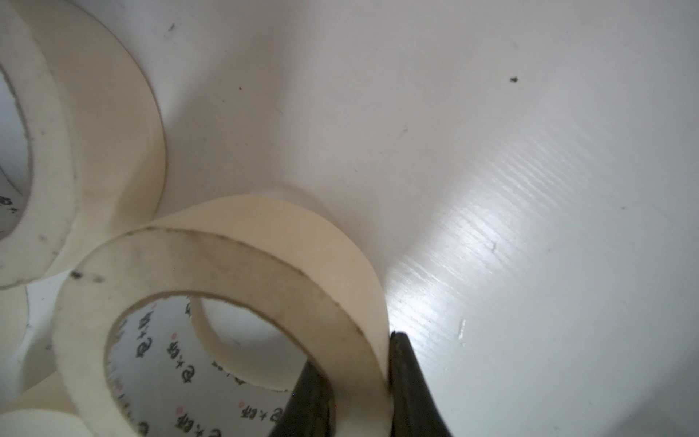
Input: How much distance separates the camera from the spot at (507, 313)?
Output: 4.9 in
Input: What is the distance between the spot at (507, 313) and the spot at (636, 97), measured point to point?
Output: 4.1 in
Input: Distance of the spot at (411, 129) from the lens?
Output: 4.4 in
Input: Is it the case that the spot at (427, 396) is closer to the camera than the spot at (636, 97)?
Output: yes
